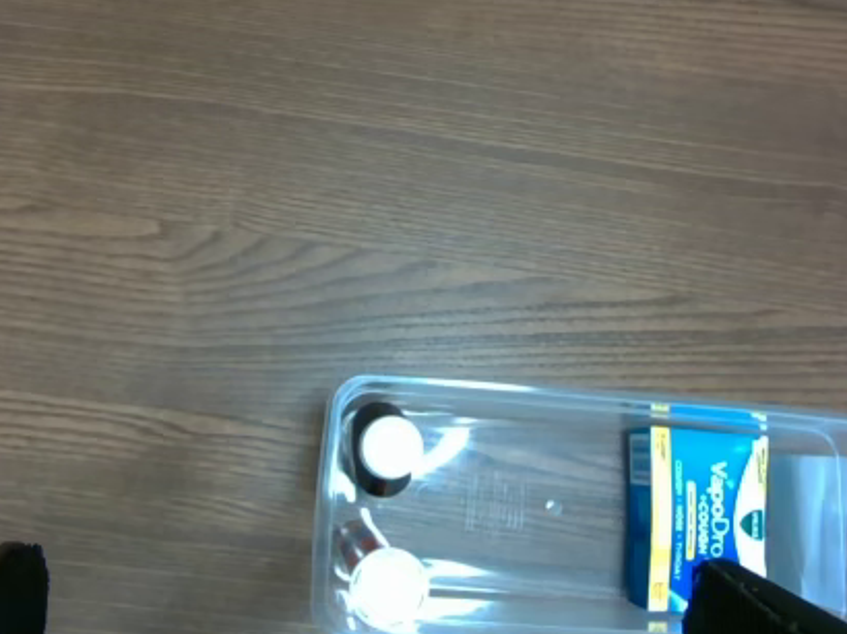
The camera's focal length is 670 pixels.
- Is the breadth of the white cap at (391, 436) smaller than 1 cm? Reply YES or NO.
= NO
